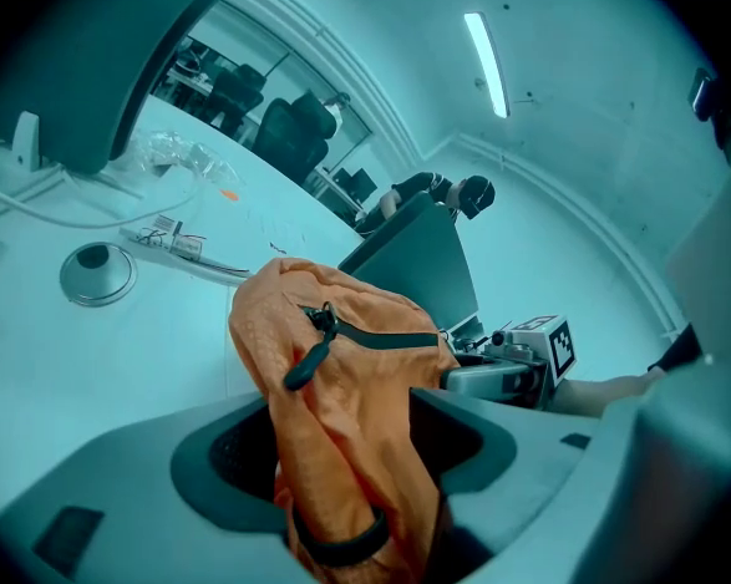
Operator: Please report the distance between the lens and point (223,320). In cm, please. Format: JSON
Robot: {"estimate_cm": 14.7}
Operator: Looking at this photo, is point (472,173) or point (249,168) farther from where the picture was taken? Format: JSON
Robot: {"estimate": "point (472,173)"}
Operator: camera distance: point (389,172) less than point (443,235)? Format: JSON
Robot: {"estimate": false}
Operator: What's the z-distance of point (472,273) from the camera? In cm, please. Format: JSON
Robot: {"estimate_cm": 211.2}
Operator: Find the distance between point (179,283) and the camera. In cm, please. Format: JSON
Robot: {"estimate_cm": 12.7}
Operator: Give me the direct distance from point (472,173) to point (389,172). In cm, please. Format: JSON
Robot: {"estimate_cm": 141.0}
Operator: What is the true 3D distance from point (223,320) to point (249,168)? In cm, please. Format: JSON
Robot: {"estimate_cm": 50.2}
